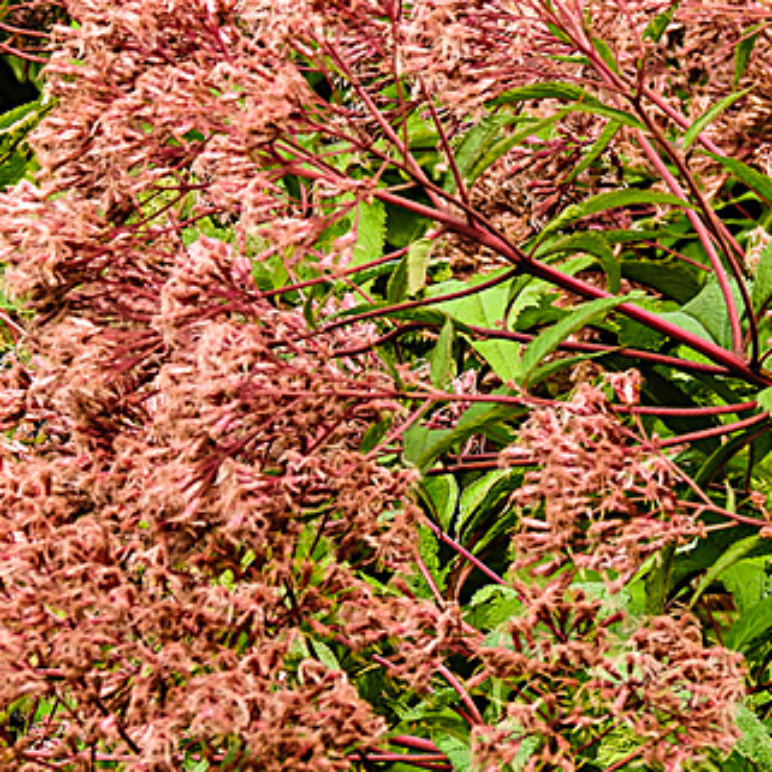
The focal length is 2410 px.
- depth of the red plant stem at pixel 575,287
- 31 in
